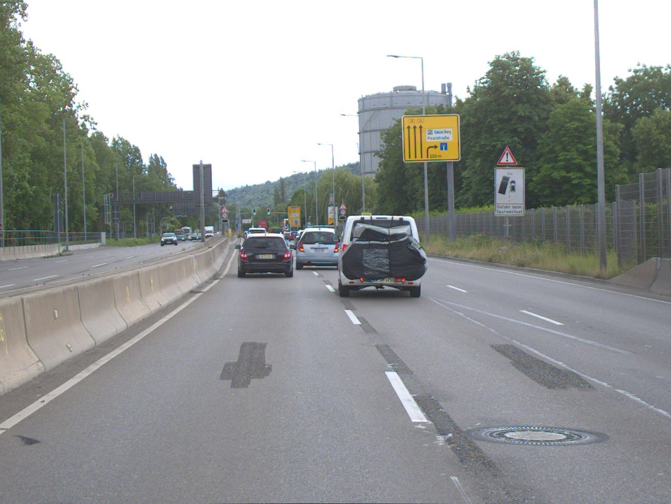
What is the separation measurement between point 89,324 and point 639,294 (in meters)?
18.4

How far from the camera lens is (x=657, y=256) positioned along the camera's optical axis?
3620 cm

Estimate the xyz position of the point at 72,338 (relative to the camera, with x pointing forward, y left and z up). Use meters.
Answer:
(16.70, 3.06, -1.00)

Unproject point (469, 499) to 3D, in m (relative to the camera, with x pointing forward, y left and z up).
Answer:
(8.31, -0.77, -1.42)

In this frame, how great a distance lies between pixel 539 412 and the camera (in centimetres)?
1239

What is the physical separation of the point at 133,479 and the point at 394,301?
875 inches

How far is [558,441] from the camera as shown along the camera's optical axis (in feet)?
35.1

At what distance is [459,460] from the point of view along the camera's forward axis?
9748mm

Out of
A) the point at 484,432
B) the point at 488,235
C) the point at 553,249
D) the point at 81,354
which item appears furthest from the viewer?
the point at 488,235

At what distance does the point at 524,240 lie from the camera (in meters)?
64.1

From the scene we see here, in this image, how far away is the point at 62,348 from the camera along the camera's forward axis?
1580 centimetres

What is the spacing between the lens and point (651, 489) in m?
8.70

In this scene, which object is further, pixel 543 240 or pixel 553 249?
pixel 543 240

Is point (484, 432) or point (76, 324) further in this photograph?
point (76, 324)

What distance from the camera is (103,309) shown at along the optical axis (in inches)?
765

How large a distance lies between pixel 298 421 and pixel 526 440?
6.28 feet

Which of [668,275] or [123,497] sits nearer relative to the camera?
[123,497]

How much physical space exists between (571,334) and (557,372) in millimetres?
5659

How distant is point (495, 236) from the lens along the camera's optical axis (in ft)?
239

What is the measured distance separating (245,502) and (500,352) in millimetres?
10777

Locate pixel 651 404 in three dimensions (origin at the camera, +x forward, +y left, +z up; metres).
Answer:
(13.03, -2.85, -1.37)

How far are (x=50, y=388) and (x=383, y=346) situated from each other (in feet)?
21.1

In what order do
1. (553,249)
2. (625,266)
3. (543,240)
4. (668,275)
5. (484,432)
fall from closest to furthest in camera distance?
(484,432) → (668,275) → (625,266) → (553,249) → (543,240)
